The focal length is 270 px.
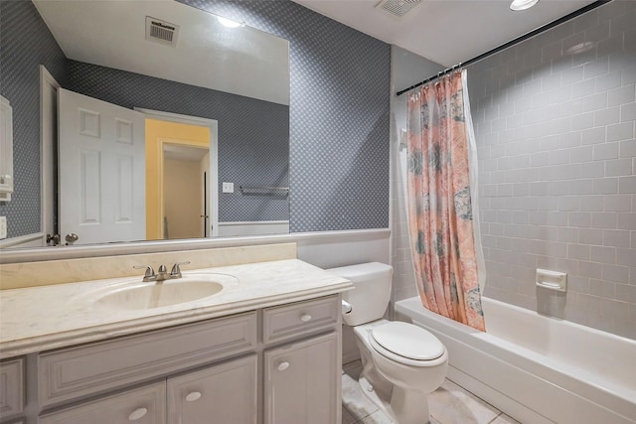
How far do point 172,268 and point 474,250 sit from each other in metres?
1.69

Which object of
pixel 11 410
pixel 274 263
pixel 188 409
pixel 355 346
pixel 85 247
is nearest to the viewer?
pixel 11 410

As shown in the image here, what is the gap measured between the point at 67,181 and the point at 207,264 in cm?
68

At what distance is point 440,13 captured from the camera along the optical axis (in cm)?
174

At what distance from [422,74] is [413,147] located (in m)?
0.77

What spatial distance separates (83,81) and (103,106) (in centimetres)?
11

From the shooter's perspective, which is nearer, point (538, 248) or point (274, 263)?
point (274, 263)

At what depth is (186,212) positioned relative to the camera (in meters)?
1.38

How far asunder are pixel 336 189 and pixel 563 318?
1795 mm

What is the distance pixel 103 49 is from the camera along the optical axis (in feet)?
3.98

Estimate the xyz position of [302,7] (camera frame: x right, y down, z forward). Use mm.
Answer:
(-97, -1295, 1702)

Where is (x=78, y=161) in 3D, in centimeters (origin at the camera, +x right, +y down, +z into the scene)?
(-104, -22, 116)

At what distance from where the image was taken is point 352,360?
1.99 meters

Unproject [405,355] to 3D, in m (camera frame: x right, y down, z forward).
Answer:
(0.43, 0.71, 1.32)

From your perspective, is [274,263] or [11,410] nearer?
[11,410]

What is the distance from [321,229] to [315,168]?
0.41 metres

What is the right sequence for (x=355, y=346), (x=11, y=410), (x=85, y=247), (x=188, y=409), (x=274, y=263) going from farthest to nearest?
(x=355, y=346), (x=274, y=263), (x=85, y=247), (x=188, y=409), (x=11, y=410)

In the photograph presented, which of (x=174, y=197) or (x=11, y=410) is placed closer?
(x=11, y=410)

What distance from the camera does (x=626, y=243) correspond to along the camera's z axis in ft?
5.23

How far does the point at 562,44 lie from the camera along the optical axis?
1.85 m

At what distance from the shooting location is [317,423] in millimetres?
1123

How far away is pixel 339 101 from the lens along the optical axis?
1.86 metres

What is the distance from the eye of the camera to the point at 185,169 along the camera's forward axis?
138cm
